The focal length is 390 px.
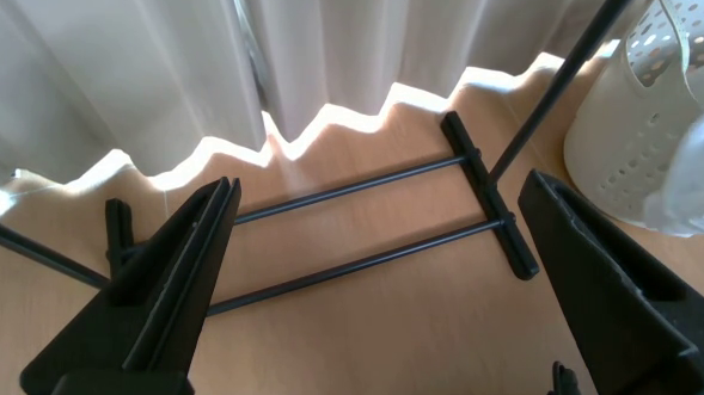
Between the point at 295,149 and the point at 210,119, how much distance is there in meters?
0.199

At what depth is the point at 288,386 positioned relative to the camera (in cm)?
67.8

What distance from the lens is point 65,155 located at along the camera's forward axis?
77.6cm

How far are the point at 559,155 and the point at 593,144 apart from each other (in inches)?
5.34

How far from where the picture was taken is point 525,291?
760 mm

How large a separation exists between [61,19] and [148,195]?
412 millimetres

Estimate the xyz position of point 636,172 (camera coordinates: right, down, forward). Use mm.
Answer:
(516, -46, 704)

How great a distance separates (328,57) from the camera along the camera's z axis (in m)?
0.782

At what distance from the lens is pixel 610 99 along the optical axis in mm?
704

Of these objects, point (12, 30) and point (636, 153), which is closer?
point (12, 30)

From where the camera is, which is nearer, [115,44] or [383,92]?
[115,44]

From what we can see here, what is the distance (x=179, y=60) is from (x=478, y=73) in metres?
0.711

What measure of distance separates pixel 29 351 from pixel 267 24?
2.363 ft

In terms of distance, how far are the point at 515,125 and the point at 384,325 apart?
58.3 centimetres

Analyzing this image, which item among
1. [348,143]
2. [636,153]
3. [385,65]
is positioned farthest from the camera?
[348,143]

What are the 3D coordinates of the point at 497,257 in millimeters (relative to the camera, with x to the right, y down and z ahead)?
(296, 122, 793)

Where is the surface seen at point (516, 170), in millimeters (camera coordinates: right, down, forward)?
(377, -63, 894)

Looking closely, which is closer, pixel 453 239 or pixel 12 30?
pixel 12 30

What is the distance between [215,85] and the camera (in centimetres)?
70.9

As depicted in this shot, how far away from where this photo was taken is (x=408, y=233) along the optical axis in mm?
817

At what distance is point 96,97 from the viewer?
2.052ft

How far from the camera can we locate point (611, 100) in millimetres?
700

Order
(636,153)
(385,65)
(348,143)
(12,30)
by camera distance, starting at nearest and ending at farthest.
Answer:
(12,30), (636,153), (385,65), (348,143)
